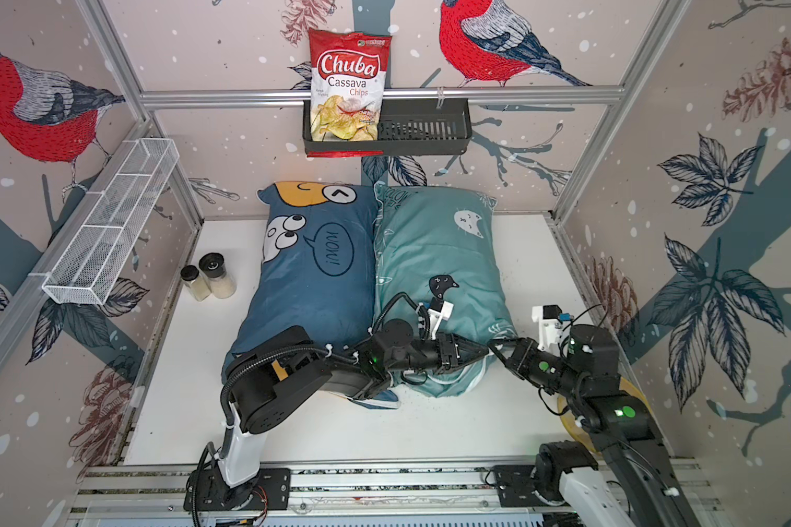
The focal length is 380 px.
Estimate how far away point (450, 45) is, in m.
0.897
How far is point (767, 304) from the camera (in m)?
0.622
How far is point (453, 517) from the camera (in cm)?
71.8
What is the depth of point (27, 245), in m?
0.666
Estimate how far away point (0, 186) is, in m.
0.614
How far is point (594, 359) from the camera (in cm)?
55.7
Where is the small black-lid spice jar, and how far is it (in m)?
(190, 273), 0.978 m
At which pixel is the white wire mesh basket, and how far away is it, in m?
(83, 271), 0.710 m
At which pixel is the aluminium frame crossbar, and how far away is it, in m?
(150, 96), 0.949 m
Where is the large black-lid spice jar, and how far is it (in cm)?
(211, 265), 97.1 cm
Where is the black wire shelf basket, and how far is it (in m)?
(342, 118), 0.890 m
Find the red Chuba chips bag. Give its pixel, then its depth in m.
(347, 70), 0.842 m
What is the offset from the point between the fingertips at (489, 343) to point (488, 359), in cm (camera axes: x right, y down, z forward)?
-0.1, 3.4, 0.4
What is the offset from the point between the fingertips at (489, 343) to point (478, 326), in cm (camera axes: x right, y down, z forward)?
0.6, -1.6, 9.0
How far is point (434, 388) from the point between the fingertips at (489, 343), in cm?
17.1
